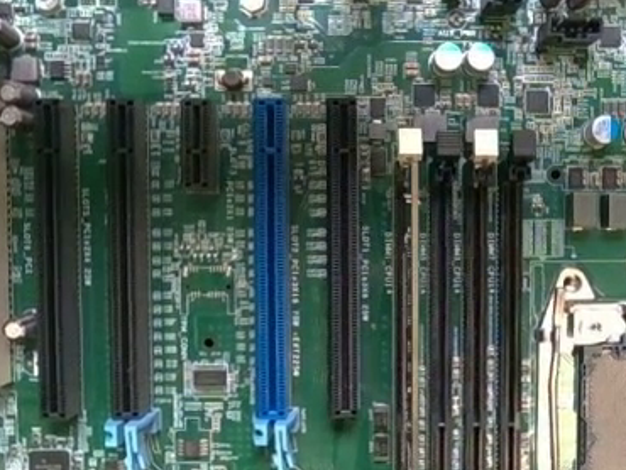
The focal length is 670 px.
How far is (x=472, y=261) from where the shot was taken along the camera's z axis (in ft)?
0.64

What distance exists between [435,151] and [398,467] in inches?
3.73

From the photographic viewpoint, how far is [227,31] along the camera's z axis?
0.655 feet

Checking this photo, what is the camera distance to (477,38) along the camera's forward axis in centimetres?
19.6

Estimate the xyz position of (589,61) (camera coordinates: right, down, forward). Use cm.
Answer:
(8.3, -5.2, 19.4)

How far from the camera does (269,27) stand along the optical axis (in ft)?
0.65

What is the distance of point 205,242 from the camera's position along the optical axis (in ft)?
0.66

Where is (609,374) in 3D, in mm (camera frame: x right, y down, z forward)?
(89, 42, 192)

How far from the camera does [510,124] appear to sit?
196 mm

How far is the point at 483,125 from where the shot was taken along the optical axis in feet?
0.63

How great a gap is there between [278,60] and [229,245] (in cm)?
5.7

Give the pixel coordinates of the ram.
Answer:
(413, 332)

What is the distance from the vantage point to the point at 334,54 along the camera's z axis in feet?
0.65

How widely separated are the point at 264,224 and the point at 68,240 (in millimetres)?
58

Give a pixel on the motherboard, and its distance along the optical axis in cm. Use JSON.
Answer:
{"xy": [215, 313], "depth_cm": 20.0}

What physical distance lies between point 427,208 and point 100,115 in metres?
0.10
